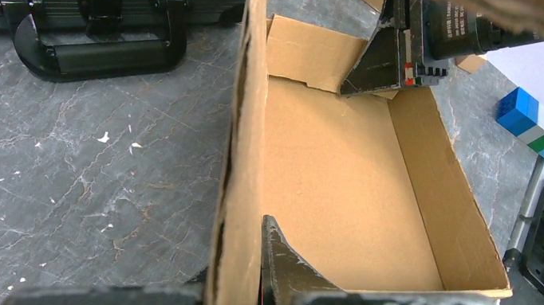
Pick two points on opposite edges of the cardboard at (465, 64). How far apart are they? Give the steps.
Actual size ≈ 4.3 cm
Endpoints: (455, 64), (483, 64)
Apparent size = 483 − 455 = 28 px
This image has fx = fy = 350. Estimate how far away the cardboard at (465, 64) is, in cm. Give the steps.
Distance = focal length × actual size ÷ apparent size = 350 × 4.3 ÷ 28 = 53.8 cm
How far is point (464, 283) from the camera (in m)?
0.30
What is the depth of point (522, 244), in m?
0.40
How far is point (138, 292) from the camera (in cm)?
3.4
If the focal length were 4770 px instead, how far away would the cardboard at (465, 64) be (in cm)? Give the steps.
Distance = focal length × actual size ÷ apparent size = 4770 × 4.3 ÷ 28 = 732.5 cm
